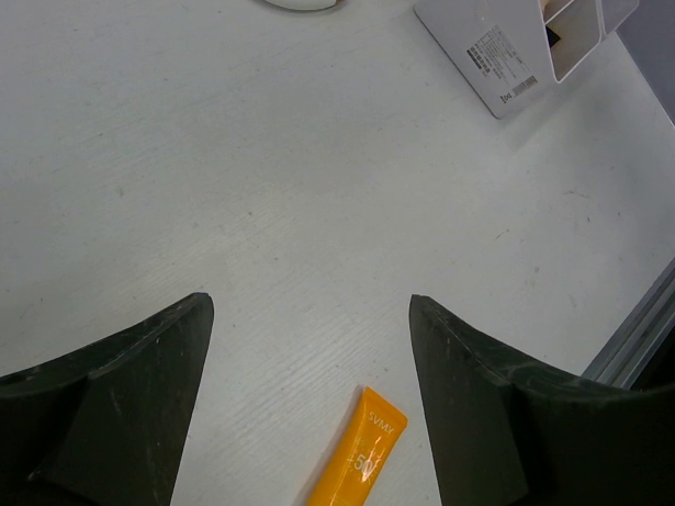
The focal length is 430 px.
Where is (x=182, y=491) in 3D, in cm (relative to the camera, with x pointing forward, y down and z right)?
(26.5, 15.0, -9.7)

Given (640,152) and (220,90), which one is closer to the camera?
(220,90)

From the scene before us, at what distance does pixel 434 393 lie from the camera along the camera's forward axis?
11.8 centimetres

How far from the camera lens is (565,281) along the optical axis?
0.433m

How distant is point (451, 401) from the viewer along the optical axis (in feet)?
0.333

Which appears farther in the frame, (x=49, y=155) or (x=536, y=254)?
(x=536, y=254)

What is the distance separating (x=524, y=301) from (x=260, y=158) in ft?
0.893

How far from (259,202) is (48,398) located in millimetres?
267

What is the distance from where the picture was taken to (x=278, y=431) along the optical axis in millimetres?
295

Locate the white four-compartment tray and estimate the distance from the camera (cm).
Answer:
[497,66], 40.1 cm

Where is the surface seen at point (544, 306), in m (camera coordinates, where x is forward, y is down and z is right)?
(0.416, 0.051, 0.198)

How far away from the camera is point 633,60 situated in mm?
559

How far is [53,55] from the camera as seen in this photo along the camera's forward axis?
0.285 metres

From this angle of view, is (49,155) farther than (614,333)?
No

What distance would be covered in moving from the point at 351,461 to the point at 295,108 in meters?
0.271

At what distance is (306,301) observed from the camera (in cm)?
32.2

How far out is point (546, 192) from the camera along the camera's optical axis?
1.465 feet

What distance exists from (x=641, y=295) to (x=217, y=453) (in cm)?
46.3
